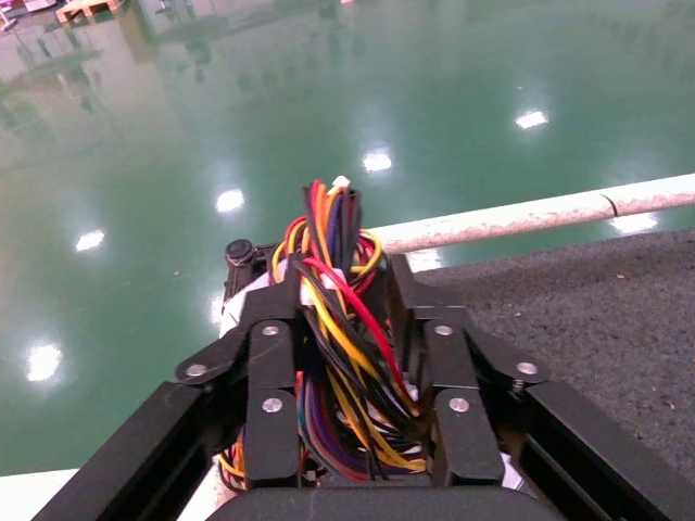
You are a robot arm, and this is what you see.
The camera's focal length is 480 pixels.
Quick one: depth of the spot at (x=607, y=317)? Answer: 396 millimeters
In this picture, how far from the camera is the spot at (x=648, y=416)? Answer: 337 millimeters
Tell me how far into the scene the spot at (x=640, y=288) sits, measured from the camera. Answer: 413 millimeters
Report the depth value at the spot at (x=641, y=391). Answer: 349 millimeters
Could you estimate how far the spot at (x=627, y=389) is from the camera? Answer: 352 millimeters
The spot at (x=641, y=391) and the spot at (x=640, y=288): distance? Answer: 102 millimeters
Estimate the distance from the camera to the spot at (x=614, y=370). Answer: 363 millimeters
